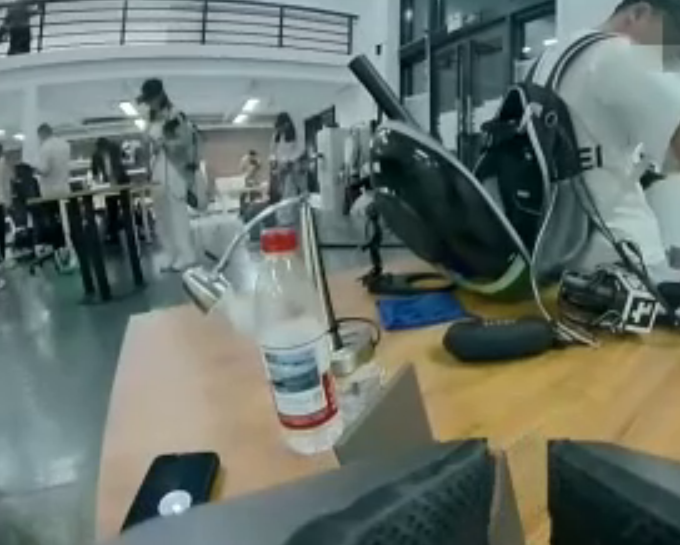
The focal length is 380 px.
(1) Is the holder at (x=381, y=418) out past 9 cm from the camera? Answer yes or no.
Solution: yes
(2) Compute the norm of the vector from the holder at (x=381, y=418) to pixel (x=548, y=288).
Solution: 61.6 cm
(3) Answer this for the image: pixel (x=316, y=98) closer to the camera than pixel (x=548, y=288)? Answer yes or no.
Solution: no
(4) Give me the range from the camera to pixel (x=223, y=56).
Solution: Roughly 515.6 cm.
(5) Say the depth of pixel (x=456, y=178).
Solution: I'd estimate 56.2 cm.
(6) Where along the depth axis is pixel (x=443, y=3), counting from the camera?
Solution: Estimated at 418.3 cm.
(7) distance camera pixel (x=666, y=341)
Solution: 40.8 cm.
